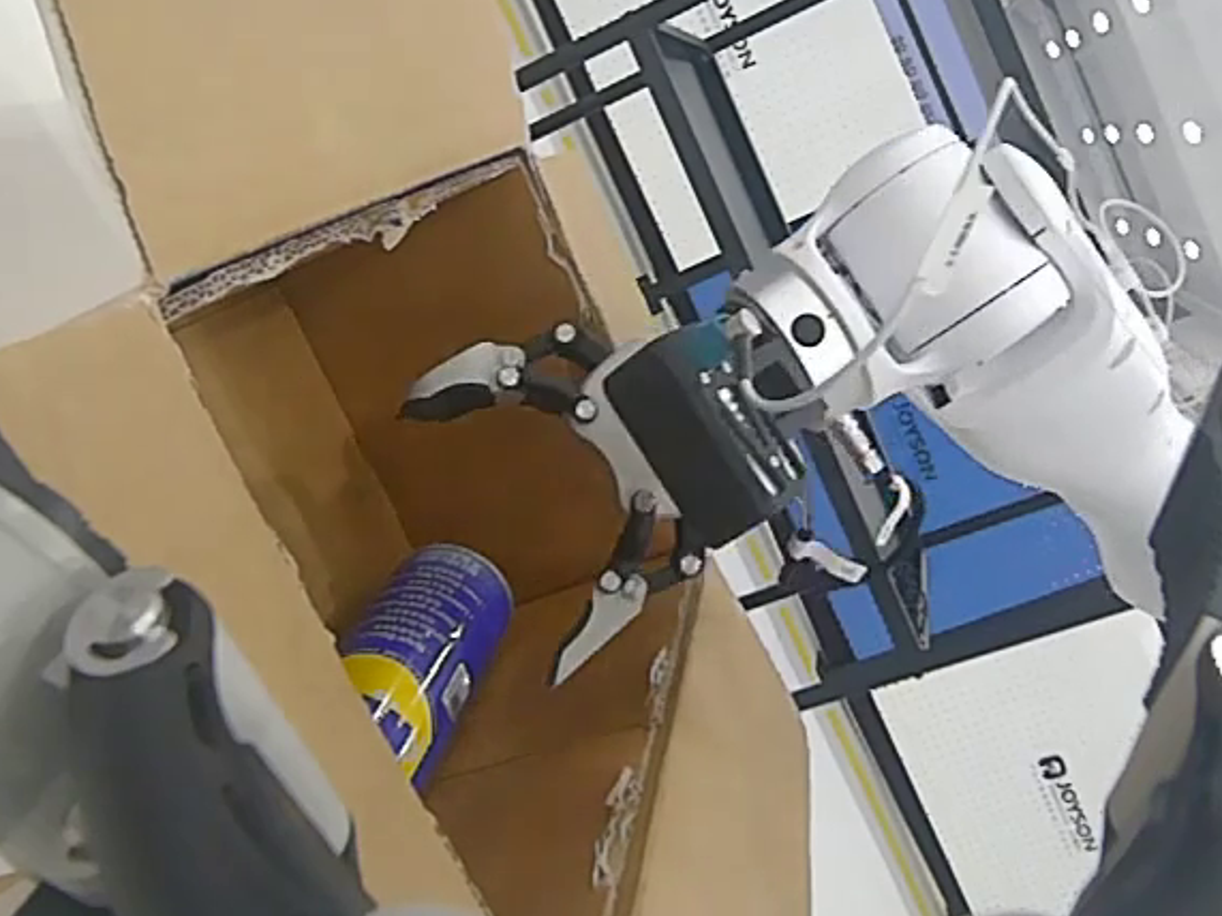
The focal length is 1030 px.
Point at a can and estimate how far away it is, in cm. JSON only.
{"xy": [424, 640], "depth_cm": 43.1}
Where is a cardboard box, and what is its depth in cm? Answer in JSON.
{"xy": [272, 13], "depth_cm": 28.0}
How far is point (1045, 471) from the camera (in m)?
0.495
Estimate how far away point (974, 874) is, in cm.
326.8
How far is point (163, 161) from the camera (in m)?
0.224
